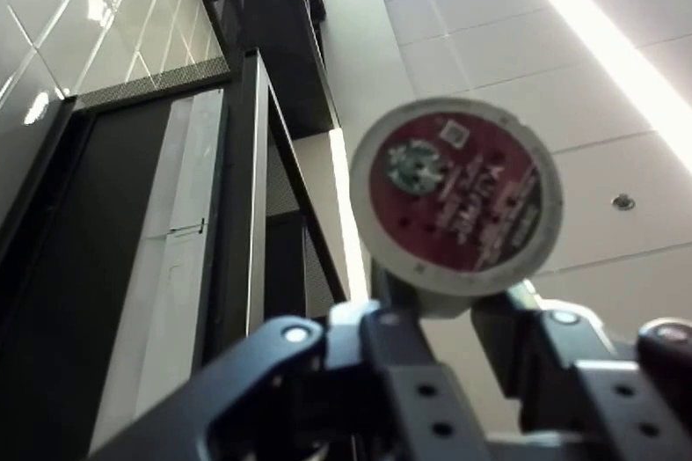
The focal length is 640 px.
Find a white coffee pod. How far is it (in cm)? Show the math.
Location: (455, 196)
Opposite edges: (351, 198), (563, 198)
Size in the image = 563 - 351 = 212 px
Real size ≈ 4.5 cm
Depth = focal length × real size / size in the image = 640 × 4.5 / 212 = 13.6 cm
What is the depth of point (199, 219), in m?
0.714
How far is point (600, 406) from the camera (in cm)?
9.2
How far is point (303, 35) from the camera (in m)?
2.157
